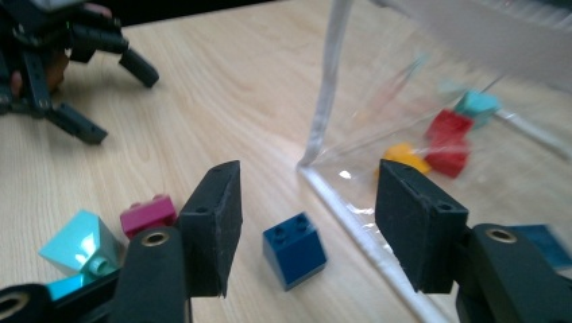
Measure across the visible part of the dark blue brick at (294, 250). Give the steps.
Actual size: about 3.8 cm
Endpoints: (280, 224), (309, 275)
Size in the image = sqrt((309 - 280)^2 + (275 - 224)^2) = 59 px
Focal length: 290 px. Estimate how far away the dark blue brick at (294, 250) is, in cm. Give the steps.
Distance from the camera = focal length * actual size / size in the image = 290 * 3.8 / 59 = 18.7 cm
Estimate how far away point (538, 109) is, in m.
0.34
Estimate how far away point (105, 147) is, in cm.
26.2
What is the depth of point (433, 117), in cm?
31.8
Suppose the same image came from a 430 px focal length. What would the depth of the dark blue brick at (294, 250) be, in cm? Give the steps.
Distance from the camera = focal length * actual size / size in the image = 430 * 3.8 / 59 = 27.7 cm
